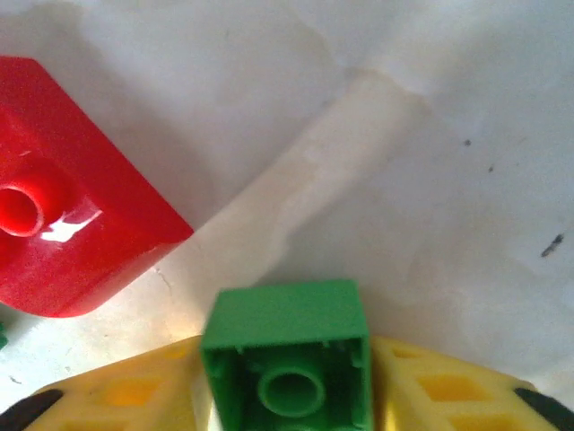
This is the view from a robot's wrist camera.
Estimate how far from the lens the red brick at <62, 224> is. Measure in metres. Leave out the unit.
0.061
does the small green brick at <287, 359> sit further than 0.1 m away from the lens
no
What is the distance between the camera and pixel <424, 241>? Measure in metres. Leave out the unit.
0.081
Guess how far pixel <451, 172> is from the lens. Measure in metres. Leave out the unit.
0.075
Of pixel <514, 339> and pixel <98, 39>, is the latter farther from the camera?
no
How long would a straight line from the small green brick at <287, 359> to the red brick at <62, 224> be? Measure in metres. Leave out the unit.
0.049
